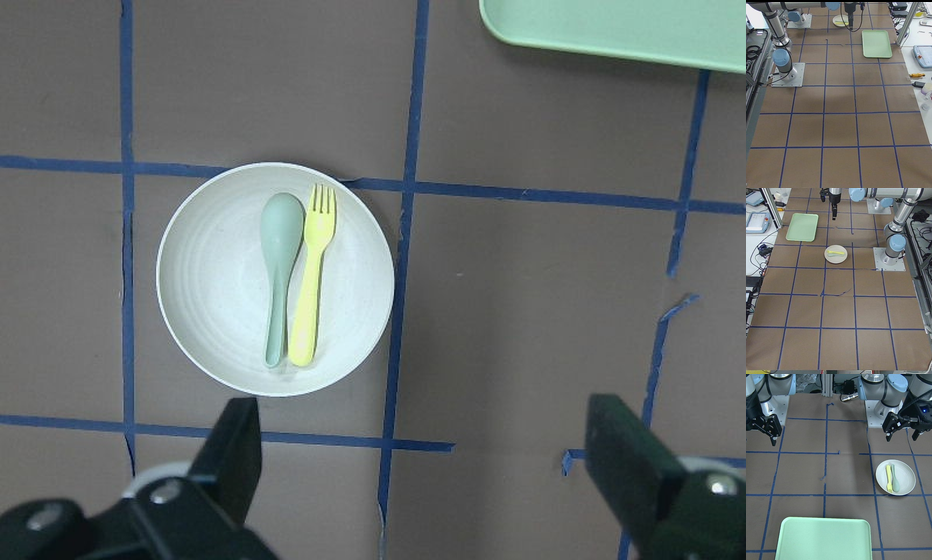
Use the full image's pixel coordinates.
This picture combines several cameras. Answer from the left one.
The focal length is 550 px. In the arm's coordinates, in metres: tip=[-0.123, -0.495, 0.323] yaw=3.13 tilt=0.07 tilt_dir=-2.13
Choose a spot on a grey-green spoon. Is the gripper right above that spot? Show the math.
Grey-green spoon: at (276, 270)
Where the gripper would land: (391, 270)
Offset right in the image ≈ -0.099 m
Offset up in the image ≈ 0.001 m
Image right, in the arm's axes = (cos(yaw), sin(yaw)) = (cos(3.13), sin(3.13)) = (-1.000, 0.012)
Image up, in the arm's axes = (-sin(yaw), cos(yaw)) = (-0.012, -1.000)
Move = offset right × image right + offset up × image up = -0.099 × (-1.000, 0.012) + 0.001 × (-0.012, -1.000) = (0.099, -0.002) m
New position = tip + move = (-0.123, -0.495) + (0.099, -0.002) = (-0.024, -0.497) m
Distance to move = √(0.099² + (-0.002)²) = 0.099 m
Lined up (within 0.02 m)? 0.099 ≥ 0.02, so no
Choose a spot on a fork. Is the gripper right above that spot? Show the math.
Fork: at (308, 288)
Where the gripper would land: (391, 270)
Offset right in the image ≈ -0.073 m
Offset up in the image ≈ -0.015 m
Image right, in the arm's axes = (cos(yaw), sin(yaw)) = (cos(3.13), sin(3.13)) = (-1.000, 0.012)
Image up, in the arm's axes = (-sin(yaw), cos(yaw)) = (-0.012, -1.000)
Move = offset right × image right + offset up × image up = -0.073 × (-1.000, 0.012) + (-0.015) × (-0.012, -1.000) = (0.073, 0.014) m
New position = tip + move = (-0.123, -0.495) + (0.073, 0.014) = (-0.050, -0.481) m
Distance to move = √(0.073² + 0.014²) = 0.074 m
Lined up (within 0.02 m)? 0.074 ≥ 0.02, so no
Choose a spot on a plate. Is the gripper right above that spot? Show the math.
Plate: at (209, 280)
Where the gripper would land: (391, 270)
Offset right in the image ≈ -0.160 m
Offset up in the image ≈ -0.008 m
Image right, in the arm's axes = (cos(yaw), sin(yaw)) = (cos(3.13), sin(3.13)) = (-1.000, 0.012)
Image up, in the arm's axes = (-sin(yaw), cos(yaw)) = (-0.012, -1.000)
Move = offset right × image right + offset up × image up = -0.160 × (-1.000, 0.012) + (-0.008) × (-0.012, -1.000) = (0.160, 0.006) m
New position = tip + move = (-0.123, -0.495) + (0.160, 0.006) = (0.037, -0.489) m
Distance to move = √(0.160² + 0.006²) = 0.160 m
Lined up (within 0.02 m)? 0.160 ≥ 0.02, so no
